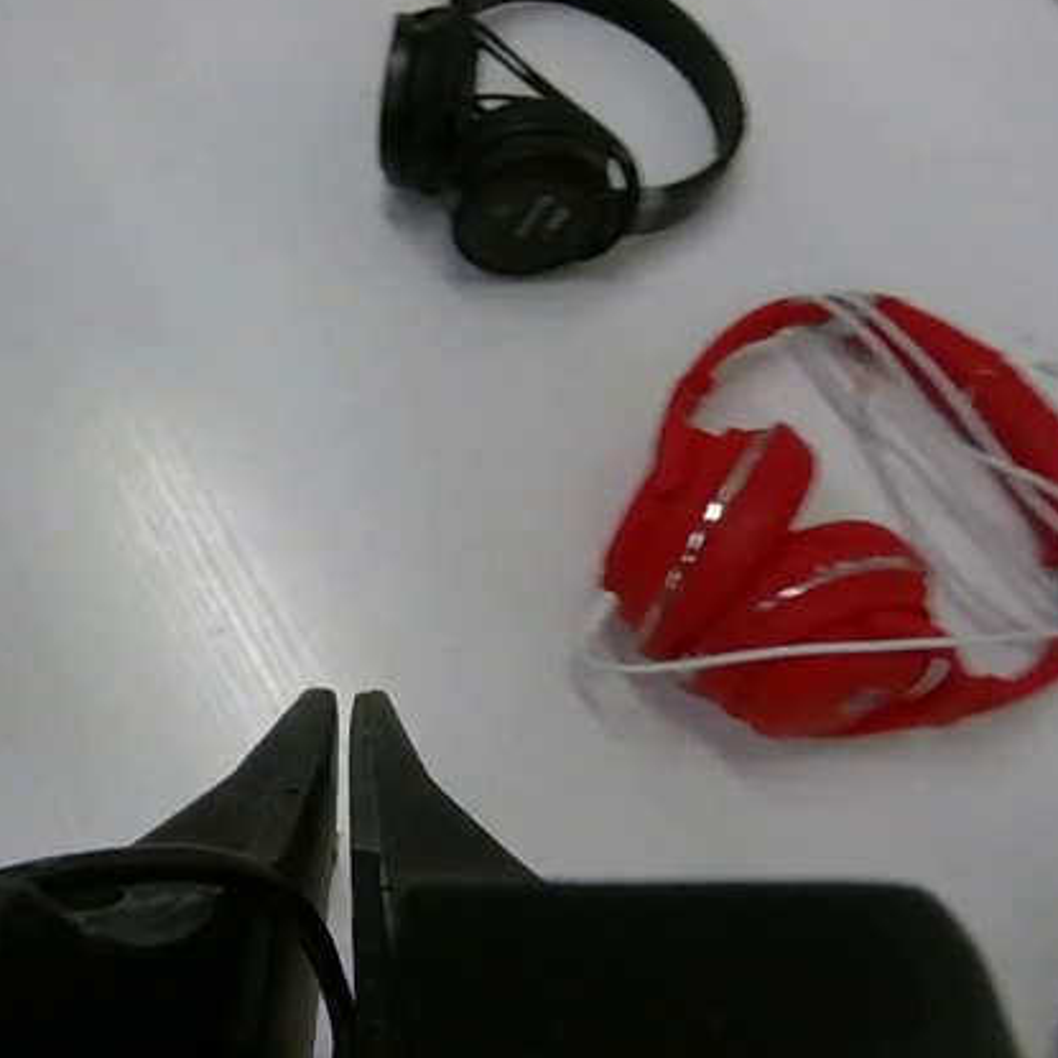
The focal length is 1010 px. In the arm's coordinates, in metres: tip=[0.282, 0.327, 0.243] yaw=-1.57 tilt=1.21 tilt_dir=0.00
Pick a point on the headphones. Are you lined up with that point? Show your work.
Headphones: at (549, 189)
Going straight down, the gripper lands at: (354, 841)
Gap right in the image ≈ 0.071 m
Gap up in the image ≈ 0.241 m
Image right, in the arm's axes = (cos(yaw), sin(yaw)) = (cos(-1.57), sin(-1.57)) = (0.001, -1.000)
Image up, in the arm's axes = (-sin(yaw), cos(yaw)) = (1.000, 0.001)
Move = gap right × image right + gap up × image up = 0.071 × (0.001, -1.000) + 0.241 × (1.000, 0.001) = (0.241, -0.071) m
Target = tip + move = (0.282, 0.327) + (0.241, -0.071) = (0.523, 0.256) m
Distance to move = √(0.241² + (-0.071)²) = 0.251 m
Lined up (within 0.02 m)? 0.251 ≥ 0.02, so no
